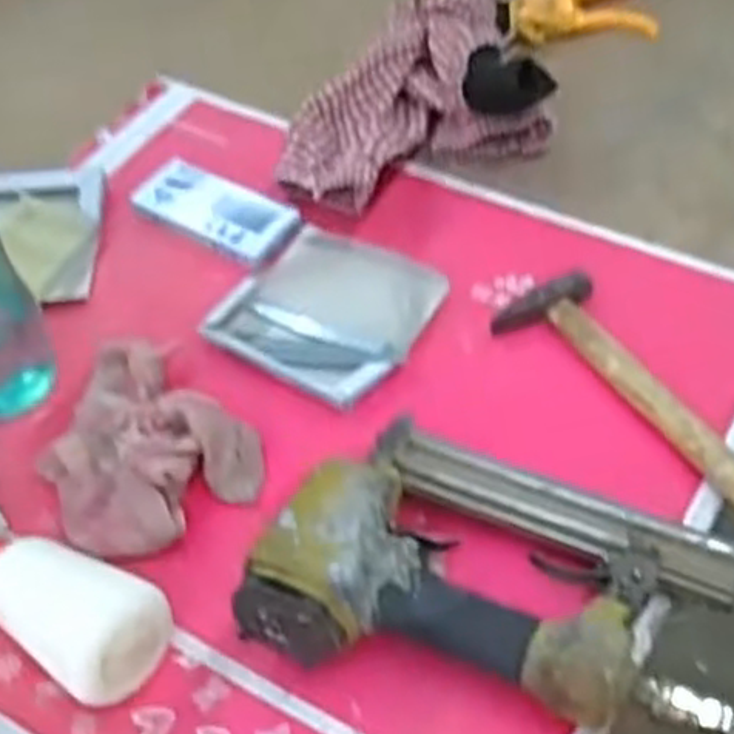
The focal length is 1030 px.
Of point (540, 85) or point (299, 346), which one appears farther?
point (540, 85)

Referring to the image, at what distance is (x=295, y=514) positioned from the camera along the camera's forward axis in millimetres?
529

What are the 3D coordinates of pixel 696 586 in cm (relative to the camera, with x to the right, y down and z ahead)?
(17.2, 11.5, 53.6)

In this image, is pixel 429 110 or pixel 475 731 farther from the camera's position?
pixel 429 110

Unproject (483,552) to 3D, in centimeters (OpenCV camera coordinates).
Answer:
(6.4, 10.3, 56.5)

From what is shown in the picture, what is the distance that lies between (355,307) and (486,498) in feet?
0.61

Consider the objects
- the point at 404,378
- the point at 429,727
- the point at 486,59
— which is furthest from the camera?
the point at 486,59

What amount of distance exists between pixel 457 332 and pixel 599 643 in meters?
0.26

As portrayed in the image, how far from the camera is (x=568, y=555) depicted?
548mm

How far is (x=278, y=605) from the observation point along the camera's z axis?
0.50 metres

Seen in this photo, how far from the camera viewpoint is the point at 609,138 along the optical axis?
0.80m

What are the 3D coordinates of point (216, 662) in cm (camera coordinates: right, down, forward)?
(-8.1, 15.8, 54.3)

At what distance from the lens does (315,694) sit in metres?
0.52

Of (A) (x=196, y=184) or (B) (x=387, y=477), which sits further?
(A) (x=196, y=184)

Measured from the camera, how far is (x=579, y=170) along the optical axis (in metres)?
0.80

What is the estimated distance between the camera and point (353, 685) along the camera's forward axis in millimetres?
527

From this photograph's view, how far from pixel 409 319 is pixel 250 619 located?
0.25 meters

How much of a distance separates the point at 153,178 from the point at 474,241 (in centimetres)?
25.1

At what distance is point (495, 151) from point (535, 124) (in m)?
0.04

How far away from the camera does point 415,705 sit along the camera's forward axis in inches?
20.73

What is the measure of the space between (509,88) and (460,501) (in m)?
0.34

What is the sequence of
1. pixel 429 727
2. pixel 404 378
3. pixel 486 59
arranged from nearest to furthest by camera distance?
pixel 429 727
pixel 404 378
pixel 486 59

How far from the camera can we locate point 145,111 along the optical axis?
876 mm
